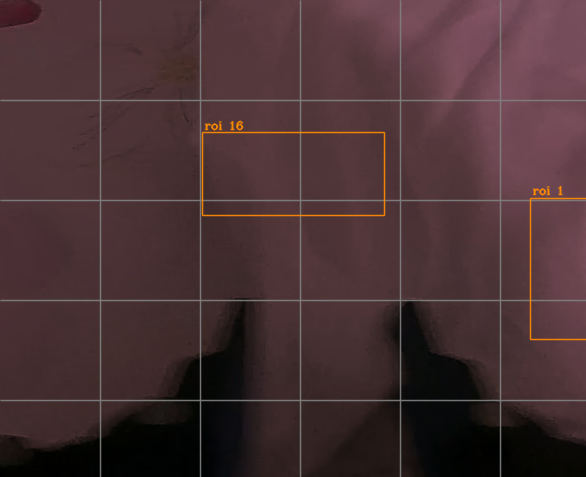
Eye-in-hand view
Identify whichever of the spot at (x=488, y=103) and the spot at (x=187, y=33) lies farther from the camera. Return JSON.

{"value": "spot at (x=187, y=33)"}

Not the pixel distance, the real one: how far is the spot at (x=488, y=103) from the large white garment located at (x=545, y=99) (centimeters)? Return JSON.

{"value_cm": 2.2}

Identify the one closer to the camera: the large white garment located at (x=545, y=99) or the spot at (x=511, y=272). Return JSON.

{"value": "spot at (x=511, y=272)"}

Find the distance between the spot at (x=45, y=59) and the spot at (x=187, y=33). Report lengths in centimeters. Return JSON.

{"value_cm": 6.1}

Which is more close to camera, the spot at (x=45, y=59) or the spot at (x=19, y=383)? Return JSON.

{"value": "spot at (x=19, y=383)"}

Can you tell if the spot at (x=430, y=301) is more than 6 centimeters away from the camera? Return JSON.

{"value": true}

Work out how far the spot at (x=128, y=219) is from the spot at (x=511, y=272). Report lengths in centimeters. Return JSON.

{"value_cm": 10.5}

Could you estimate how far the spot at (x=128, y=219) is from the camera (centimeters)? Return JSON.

{"value_cm": 14.4}

